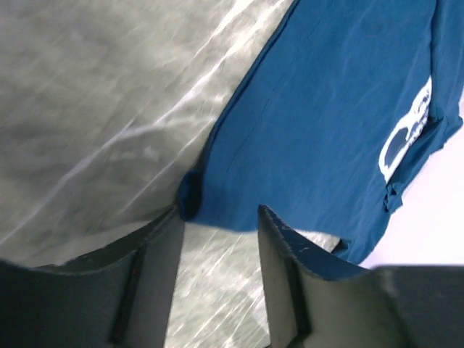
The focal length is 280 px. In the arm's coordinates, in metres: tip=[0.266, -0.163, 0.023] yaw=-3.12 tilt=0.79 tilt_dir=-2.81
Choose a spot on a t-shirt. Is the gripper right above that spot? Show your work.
T-shirt: pixel (190, 196)
Where the gripper would land: (205, 198)
Error right in the image ≈ -0.009 m
Error up in the image ≈ 0.006 m
Image right, in the arm's axes = (cos(yaw), sin(yaw)) = (cos(-3.12), sin(-3.12)) = (-1.000, -0.022)
Image up, in the arm's axes = (-sin(yaw), cos(yaw)) = (0.022, -1.000)
Move = error right × image right + error up × image up = -0.009 × (-1.000, -0.022) + 0.006 × (0.022, -1.000) = (0.009, -0.006) m
Goal = tip + move = (0.266, -0.163) + (0.009, -0.006) = (0.275, -0.169) m
Length of the move = √(0.009² + (-0.006)²) = 0.011 m
Lined up (within 0.02 m)? 0.011 < 0.02, so yes
